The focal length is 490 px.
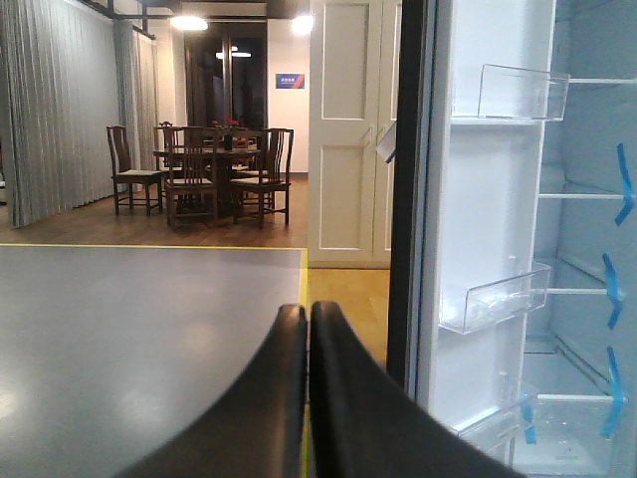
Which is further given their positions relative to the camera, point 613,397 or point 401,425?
point 613,397

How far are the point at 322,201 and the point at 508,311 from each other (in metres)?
2.764

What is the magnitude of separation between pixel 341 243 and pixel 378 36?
59.23 inches

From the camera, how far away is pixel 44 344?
2.415 m

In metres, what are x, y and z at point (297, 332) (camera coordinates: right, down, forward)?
(-0.002, 0.024, 0.101)

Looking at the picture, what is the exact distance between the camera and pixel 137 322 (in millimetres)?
2690

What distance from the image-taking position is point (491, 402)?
3.614ft

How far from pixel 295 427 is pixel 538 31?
108.2cm

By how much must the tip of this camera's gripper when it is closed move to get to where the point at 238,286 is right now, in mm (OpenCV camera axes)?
(-458, 436, 3163)

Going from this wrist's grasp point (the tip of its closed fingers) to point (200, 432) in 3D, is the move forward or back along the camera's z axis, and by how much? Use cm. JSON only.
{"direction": "back", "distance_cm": 5.2}

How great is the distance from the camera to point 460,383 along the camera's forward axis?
3.348 feet

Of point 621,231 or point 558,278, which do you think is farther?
point 558,278

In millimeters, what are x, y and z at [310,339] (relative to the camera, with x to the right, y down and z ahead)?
(1, 26, 106)

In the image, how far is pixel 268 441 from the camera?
0.210 feet

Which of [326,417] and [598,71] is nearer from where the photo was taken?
[326,417]

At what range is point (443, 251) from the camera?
927 mm

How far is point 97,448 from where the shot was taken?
162.8cm

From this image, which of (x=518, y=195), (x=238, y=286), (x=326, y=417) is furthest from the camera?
(x=238, y=286)

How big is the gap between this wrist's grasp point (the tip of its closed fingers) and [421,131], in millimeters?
786

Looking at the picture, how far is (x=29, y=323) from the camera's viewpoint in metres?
2.675

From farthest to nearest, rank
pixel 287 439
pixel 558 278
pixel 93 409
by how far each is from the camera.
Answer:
1. pixel 93 409
2. pixel 558 278
3. pixel 287 439

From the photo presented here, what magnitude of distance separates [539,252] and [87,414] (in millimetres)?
1699

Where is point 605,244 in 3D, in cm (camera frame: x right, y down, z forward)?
(83.6, 7.9, 139.0)

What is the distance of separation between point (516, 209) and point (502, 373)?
37.1 centimetres

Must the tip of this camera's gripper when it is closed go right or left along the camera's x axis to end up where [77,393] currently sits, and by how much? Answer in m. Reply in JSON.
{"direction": "left", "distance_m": 0.911}

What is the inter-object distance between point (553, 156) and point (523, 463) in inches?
36.91

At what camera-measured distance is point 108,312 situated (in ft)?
9.270
